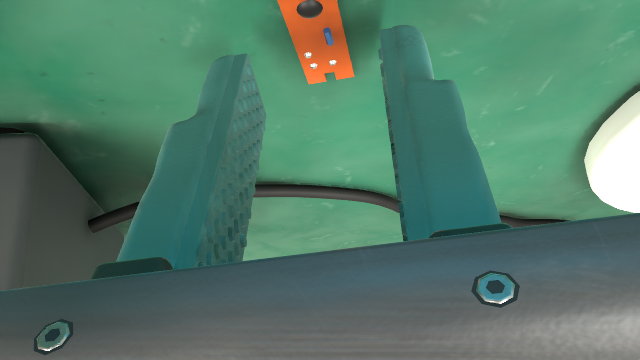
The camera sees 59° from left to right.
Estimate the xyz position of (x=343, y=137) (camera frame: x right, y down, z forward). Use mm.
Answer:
(9, -17, 226)

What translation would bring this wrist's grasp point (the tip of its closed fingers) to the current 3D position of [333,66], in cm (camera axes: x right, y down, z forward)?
(0.4, -0.8, 2.8)

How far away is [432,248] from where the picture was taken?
6.5 cm

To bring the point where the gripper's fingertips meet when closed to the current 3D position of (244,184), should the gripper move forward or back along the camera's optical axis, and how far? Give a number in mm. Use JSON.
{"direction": "back", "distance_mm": 27}

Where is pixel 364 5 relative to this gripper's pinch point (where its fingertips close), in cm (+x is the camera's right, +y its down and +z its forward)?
(1.2, -2.0, 0.5)

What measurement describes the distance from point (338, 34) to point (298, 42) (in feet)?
0.039

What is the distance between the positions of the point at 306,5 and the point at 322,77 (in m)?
0.036

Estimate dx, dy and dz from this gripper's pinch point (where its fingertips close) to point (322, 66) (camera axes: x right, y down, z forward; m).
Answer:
(0.001, -0.008, 0.027)

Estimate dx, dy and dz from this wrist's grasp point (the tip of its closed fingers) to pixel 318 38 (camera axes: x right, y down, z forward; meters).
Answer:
(0.000, -0.013, 0.014)

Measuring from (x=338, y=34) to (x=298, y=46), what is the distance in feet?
0.041

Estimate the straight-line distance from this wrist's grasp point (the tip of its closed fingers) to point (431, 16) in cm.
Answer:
3.9

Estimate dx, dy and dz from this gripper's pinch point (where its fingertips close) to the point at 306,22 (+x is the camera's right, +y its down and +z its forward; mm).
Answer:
(-4, -16, 7)

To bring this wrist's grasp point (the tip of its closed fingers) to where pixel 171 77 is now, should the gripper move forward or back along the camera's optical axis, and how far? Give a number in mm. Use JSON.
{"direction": "forward", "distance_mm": 29}

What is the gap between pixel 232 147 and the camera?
0.118 m

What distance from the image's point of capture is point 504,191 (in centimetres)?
29.7

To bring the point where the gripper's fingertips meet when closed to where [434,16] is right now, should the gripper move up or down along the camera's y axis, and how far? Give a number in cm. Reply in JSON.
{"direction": "up", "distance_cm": 1.9}

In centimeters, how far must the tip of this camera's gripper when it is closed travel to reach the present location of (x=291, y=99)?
4.8

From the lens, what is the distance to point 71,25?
0.503ft

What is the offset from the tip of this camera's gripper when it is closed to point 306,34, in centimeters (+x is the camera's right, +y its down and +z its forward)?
(-0.4, -1.4, 1.2)

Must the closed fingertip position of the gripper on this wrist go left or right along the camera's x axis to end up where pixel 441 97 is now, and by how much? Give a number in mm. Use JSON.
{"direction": "right", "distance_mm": 24}
